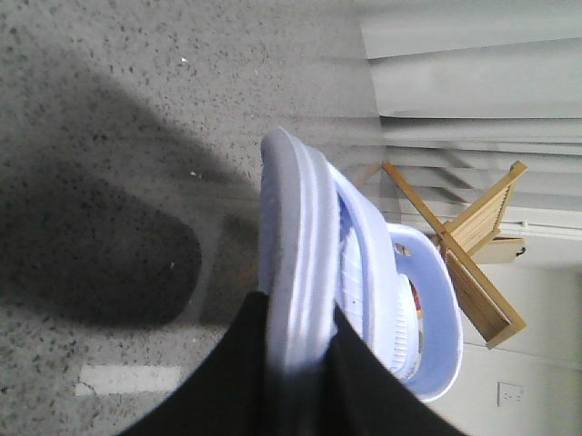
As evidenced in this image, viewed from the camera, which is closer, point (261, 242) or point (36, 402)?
point (261, 242)

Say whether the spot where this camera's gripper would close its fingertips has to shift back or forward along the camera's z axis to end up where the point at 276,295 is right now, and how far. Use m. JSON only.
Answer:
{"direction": "back", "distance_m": 0.023}

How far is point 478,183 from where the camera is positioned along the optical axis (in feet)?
3.713

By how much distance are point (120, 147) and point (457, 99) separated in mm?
719

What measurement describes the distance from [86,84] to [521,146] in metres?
0.937

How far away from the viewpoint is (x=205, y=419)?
0.064 m

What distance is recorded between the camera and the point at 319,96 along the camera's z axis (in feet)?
1.596

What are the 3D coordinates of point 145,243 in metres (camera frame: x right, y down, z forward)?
(-0.073, 0.022, 0.223)

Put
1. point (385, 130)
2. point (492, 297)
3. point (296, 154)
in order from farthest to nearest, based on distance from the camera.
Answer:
point (385, 130) > point (492, 297) > point (296, 154)

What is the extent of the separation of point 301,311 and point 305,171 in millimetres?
37

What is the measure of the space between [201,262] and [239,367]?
0.203m

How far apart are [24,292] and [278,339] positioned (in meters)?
0.118

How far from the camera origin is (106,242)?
198 mm

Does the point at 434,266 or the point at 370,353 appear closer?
the point at 370,353

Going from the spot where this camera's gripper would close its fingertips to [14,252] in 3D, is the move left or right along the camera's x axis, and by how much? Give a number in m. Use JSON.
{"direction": "left", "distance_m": 0.096}

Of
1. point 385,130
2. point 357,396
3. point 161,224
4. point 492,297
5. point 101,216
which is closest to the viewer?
point 357,396

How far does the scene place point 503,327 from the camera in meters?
0.856

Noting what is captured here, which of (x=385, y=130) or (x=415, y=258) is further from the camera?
(x=385, y=130)

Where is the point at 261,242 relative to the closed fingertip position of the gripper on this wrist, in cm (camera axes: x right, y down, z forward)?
(-0.8, -2.1, 1.2)

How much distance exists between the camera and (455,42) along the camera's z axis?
2.135 feet

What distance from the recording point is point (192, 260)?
0.872ft

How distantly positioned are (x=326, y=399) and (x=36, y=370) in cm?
13.5

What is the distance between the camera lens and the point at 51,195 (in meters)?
0.169

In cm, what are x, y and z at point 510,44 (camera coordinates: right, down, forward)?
(30.6, -21.8, 63.2)

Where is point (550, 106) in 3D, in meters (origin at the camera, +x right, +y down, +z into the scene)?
(0.440, -0.158, 0.769)

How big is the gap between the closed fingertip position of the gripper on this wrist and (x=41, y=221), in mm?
107

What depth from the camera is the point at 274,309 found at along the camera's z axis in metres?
0.092
